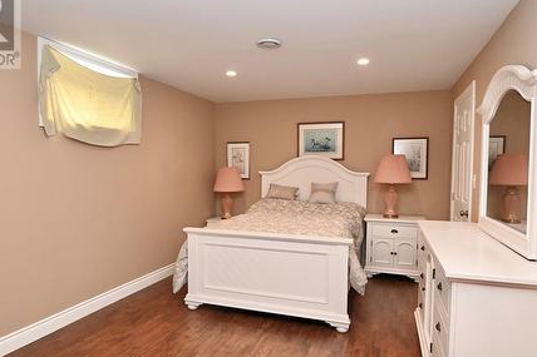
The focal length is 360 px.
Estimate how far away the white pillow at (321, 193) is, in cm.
474.2
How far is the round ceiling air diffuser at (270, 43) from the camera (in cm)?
286.2
